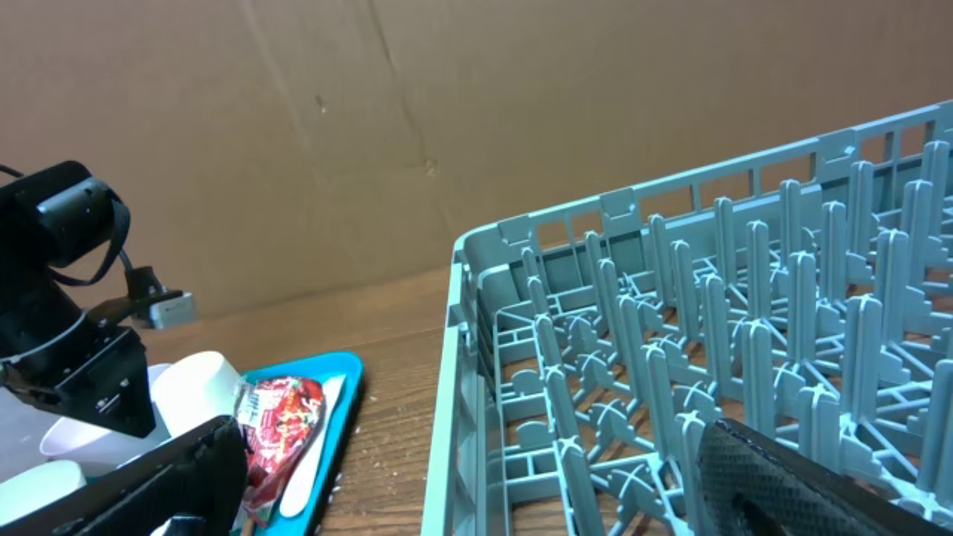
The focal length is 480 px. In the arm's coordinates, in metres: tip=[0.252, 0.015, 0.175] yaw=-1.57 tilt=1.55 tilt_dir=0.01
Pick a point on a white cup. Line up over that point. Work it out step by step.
White cup: pixel (194, 389)
Spot straight below the gripper: below the image
Offset right in the image ≈ -0.260 m
Offset up in the image ≈ 0.223 m
Image right, in the arm's axes = (cos(yaw), sin(yaw)) = (cos(-1.57), sin(-1.57)) = (0.001, -1.000)
Image up, in the arm's axes = (-sin(yaw), cos(yaw)) = (1.000, 0.001)
Move = offset right × image right + offset up × image up = -0.260 × (0.001, -1.000) + 0.223 × (1.000, 0.001) = (0.223, 0.260) m
Target = tip + move = (0.252, 0.015) + (0.223, 0.260) = (0.475, 0.275) m
Distance to move = √(0.223² + 0.260²) = 0.343 m
Lined up before moving (within 0.02 m)? 0.343 ≥ 0.02, so no
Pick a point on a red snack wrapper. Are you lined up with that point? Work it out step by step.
Red snack wrapper: pixel (279, 411)
Spot straight below the gripper: below the image
Offset right in the image ≈ -0.208 m
Offset up in the image ≈ 0.228 m
Image right, in the arm's axes = (cos(yaw), sin(yaw)) = (cos(-1.57), sin(-1.57)) = (0.001, -1.000)
Image up, in the arm's axes = (-sin(yaw), cos(yaw)) = (1.000, 0.001)
Move = offset right × image right + offset up × image up = -0.208 × (0.001, -1.000) + 0.228 × (1.000, 0.001) = (0.228, 0.208) m
Target = tip + move = (0.252, 0.015) + (0.228, 0.208) = (0.480, 0.223) m
Distance to move = √(0.228² + 0.208²) = 0.309 m
Lined up (within 0.02 m)? 0.309 ≥ 0.02, so no
